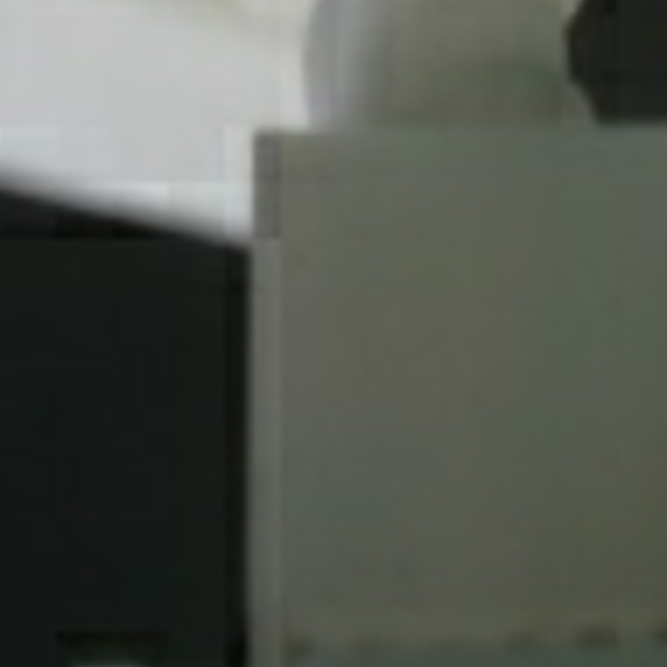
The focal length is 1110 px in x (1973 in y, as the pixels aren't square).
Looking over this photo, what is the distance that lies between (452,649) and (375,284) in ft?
0.05

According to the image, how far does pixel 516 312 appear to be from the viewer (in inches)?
2.94

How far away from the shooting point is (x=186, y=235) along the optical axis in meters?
0.24

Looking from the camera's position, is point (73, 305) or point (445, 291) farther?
point (73, 305)

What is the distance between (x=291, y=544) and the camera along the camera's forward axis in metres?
0.07

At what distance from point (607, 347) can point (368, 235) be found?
0.02 meters

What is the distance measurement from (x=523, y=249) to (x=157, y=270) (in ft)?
0.58

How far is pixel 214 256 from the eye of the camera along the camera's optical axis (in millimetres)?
245

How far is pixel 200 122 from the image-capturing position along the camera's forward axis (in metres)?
0.21

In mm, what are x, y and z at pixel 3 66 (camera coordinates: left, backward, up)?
(58, -198, 27)

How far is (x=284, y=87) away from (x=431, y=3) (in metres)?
0.14

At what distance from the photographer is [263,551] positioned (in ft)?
0.24

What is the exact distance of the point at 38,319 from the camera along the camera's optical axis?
9.57 inches

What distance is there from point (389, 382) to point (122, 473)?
0.20m

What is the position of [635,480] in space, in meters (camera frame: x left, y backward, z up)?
(-0.020, -0.073, -0.006)

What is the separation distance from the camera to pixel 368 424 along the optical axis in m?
0.07

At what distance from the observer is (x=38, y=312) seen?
0.796 ft

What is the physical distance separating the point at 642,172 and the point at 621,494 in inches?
0.50

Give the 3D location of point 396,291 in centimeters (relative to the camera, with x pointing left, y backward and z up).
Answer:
(-0.4, -7.5, 0.2)
